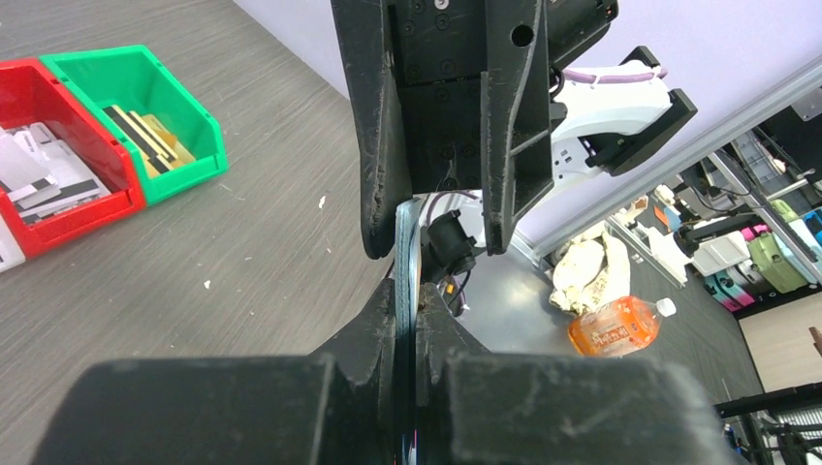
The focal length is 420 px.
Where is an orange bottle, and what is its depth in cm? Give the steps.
Location: (612, 331)
Edge pixels: (575, 348), (673, 304)
Size in the image = sqrt((673 - 575)**2 + (348 - 304)**2) = 107 px
Physical size ~ 20.6 cm
Distance = focal length * physical size / size in the image = 420 * 20.6 / 107 = 80.9 cm
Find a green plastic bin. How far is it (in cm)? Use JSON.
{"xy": [110, 77], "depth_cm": 51.2}
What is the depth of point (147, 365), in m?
0.03
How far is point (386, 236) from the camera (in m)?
0.13
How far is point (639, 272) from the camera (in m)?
1.27
